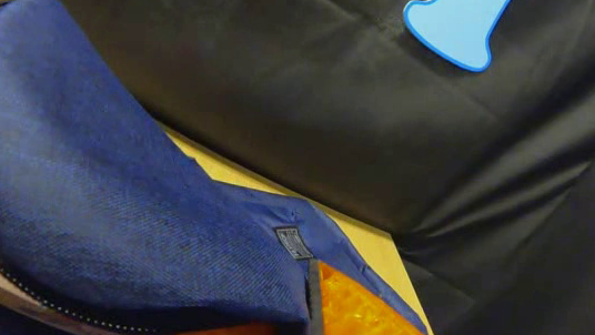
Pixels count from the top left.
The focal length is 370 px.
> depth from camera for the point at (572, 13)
42.8 centimetres.
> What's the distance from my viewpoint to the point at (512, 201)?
61.1 centimetres.
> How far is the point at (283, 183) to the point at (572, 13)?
61.7 centimetres.
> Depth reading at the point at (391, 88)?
49.7 centimetres.
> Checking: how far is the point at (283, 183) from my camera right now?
58.6 centimetres.
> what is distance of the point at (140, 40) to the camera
45.0 centimetres.
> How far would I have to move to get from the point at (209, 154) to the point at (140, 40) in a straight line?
22.4 centimetres.
